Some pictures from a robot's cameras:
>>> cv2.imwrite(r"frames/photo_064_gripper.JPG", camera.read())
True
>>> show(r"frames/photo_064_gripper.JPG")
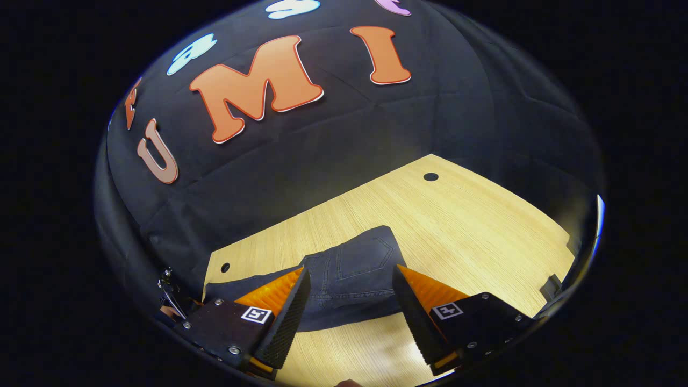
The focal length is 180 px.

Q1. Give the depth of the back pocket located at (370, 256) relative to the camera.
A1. It's roughly 362 millimetres from the lens.

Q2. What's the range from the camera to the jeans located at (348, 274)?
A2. I'd say 341 millimetres.

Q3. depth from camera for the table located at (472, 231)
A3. It's roughly 334 millimetres from the lens.

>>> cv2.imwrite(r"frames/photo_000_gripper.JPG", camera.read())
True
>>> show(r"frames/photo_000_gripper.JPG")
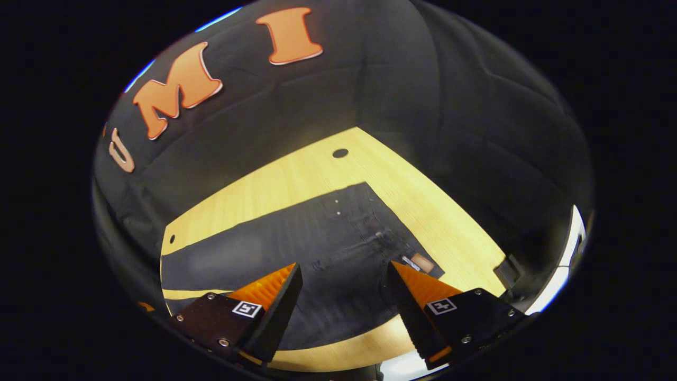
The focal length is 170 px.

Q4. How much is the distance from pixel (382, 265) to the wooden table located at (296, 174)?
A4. Roughly 421 millimetres in a straight line.

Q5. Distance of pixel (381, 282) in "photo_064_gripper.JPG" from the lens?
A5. It's roughly 302 millimetres from the lens.

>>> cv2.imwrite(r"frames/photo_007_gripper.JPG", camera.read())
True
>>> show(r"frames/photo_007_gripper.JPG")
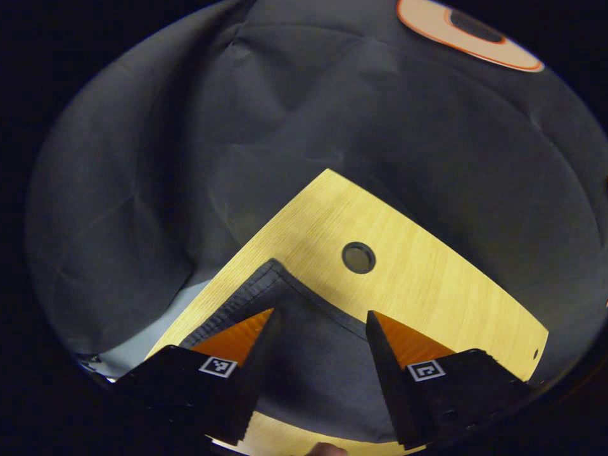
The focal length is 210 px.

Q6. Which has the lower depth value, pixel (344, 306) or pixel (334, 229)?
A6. Pixel (344, 306) is in front.

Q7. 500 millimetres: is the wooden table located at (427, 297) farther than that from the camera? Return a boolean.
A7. false

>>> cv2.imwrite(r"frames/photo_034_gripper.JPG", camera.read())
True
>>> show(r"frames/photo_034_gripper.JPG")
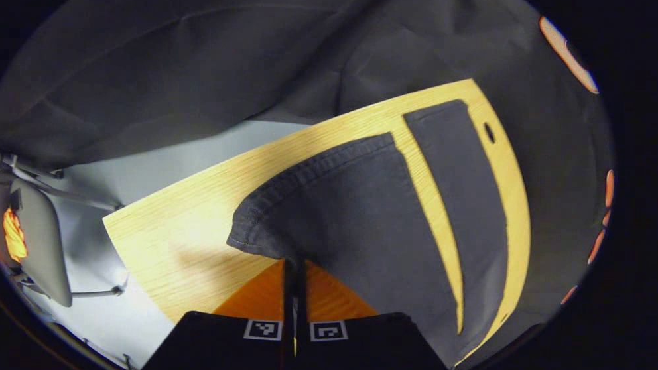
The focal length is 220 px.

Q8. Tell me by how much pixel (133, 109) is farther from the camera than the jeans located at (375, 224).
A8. Around 171 millimetres deeper.

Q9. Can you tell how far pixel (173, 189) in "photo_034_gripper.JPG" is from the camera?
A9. Approximately 139 millimetres.

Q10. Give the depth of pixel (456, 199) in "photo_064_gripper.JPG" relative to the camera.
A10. Estimated at 446 millimetres.

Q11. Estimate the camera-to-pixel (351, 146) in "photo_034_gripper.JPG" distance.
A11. Close to 201 millimetres.

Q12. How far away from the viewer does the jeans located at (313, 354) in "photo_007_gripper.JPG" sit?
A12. 200 millimetres.

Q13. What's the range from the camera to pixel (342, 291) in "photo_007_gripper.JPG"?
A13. Depth: 256 millimetres.

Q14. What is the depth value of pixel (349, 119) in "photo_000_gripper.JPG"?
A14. 593 millimetres.

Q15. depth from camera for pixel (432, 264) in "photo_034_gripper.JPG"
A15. The camera is 229 millimetres from pixel (432, 264) in "photo_034_gripper.JPG".

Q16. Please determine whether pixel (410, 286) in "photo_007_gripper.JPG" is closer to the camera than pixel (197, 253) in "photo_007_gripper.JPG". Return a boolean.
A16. true

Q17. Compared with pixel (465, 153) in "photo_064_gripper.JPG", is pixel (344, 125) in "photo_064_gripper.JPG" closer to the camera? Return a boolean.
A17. true

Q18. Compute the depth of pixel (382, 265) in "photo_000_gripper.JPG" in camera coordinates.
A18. The depth is 272 millimetres.

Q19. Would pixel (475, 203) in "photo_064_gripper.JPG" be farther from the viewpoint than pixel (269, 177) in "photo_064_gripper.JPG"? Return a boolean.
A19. false

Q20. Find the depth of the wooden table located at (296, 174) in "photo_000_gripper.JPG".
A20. Its depth is about 554 millimetres.

